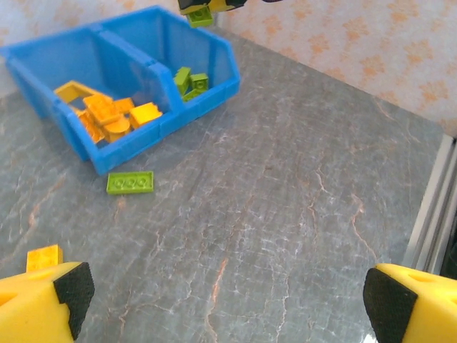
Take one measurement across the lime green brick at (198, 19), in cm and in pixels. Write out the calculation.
Physical size ≈ 3.2 cm
Opposite edges: (190, 23), (211, 14)
Size in pixels = sqrt((211 - 190)^2 + (23 - 14)^2) = 23 px
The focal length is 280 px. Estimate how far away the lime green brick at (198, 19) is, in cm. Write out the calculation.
Distance = focal length * physical size / size in pixels = 280 * 3.2 / 23 = 39.0 cm
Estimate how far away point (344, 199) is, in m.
0.443
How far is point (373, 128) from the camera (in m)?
0.565
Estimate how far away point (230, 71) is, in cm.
51.9
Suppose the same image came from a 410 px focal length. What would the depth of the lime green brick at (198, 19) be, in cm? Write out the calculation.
Distance = focal length * physical size / size in pixels = 410 * 3.2 / 23 = 57.0 cm
